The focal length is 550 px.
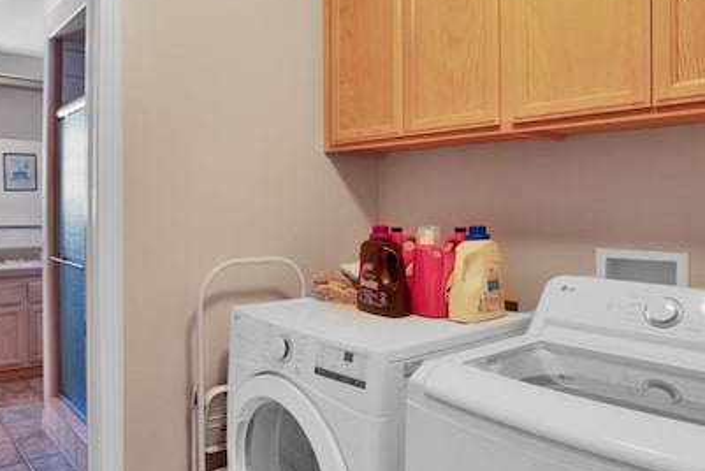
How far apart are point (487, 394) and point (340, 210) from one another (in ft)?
4.28

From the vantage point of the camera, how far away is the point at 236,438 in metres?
1.72

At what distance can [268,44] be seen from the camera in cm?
205

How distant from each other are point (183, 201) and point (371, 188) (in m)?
0.93

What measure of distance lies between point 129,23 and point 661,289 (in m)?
1.68

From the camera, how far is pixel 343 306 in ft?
6.27

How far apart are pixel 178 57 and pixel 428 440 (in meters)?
1.40

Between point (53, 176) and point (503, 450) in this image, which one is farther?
point (53, 176)

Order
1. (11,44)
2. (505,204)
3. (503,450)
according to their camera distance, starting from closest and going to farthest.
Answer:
(503,450) → (505,204) → (11,44)

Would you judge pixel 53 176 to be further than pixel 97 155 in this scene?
Yes

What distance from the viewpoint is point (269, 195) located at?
2.08 metres

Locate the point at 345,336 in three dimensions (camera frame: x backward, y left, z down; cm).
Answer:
(-149, 3, 27)

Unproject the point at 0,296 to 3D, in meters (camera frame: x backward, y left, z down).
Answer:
(-3.61, 2.49, 0.44)

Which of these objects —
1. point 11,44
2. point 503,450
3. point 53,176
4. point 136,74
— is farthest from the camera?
point 11,44

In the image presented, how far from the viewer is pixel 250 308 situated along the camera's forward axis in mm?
1778

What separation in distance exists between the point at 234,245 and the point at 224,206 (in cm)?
15

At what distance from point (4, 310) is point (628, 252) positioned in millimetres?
3798

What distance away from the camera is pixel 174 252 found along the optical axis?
181cm

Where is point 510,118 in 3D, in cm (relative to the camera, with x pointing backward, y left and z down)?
(-172, -46, -35)

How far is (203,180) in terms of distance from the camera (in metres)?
1.88

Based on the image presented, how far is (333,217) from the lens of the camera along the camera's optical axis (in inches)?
90.7

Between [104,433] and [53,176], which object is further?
[53,176]

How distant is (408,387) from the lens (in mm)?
1263
